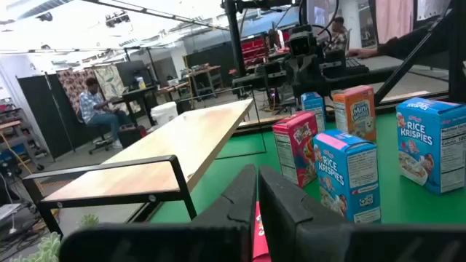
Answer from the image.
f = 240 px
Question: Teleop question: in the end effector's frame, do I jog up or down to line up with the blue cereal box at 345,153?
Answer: Down

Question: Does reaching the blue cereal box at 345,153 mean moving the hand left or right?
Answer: Right

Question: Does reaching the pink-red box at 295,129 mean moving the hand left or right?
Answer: Right

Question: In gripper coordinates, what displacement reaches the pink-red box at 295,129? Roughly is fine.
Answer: 9 cm right, 8 cm down, 29 cm forward

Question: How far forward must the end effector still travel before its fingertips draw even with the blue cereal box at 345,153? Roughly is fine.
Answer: Approximately 15 cm

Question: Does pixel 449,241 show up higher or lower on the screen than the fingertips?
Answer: Lower

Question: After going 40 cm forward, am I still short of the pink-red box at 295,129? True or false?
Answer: False

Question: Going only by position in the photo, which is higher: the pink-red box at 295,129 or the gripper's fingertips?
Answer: The pink-red box at 295,129

